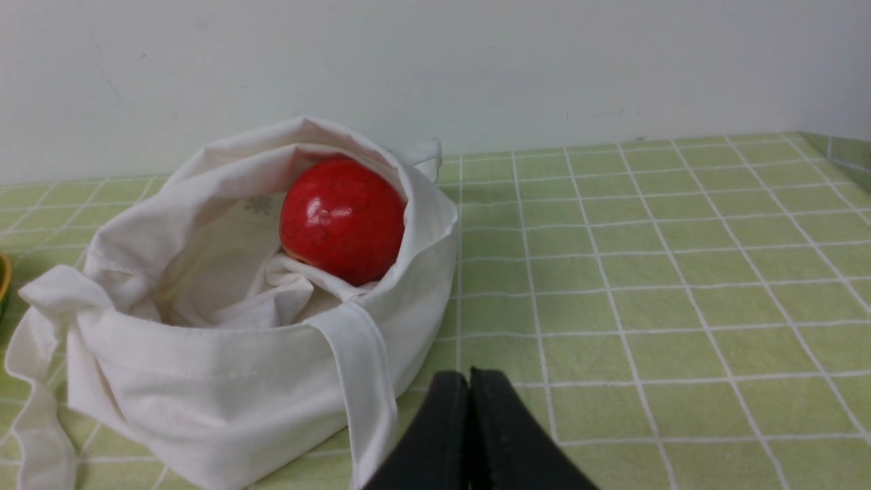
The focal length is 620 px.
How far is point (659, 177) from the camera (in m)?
0.540
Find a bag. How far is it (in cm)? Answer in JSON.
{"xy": [237, 354], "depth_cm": 26.6}
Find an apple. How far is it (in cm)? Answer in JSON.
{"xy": [343, 223], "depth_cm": 37.5}
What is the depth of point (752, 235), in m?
0.454
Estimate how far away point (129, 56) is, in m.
0.565
